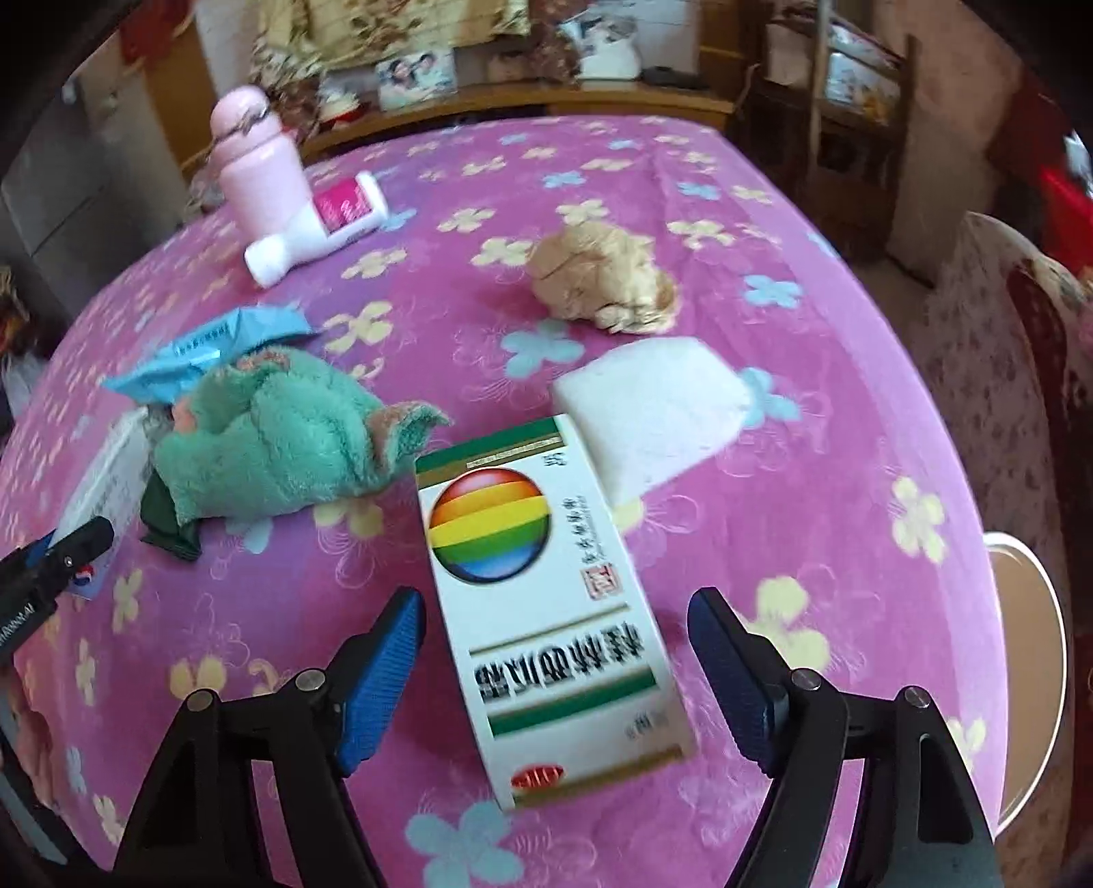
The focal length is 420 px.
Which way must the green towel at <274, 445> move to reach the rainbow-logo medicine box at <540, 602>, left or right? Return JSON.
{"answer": "right"}

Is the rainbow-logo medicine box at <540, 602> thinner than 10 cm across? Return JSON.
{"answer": true}

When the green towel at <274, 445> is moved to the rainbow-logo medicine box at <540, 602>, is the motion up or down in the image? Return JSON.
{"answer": "down"}

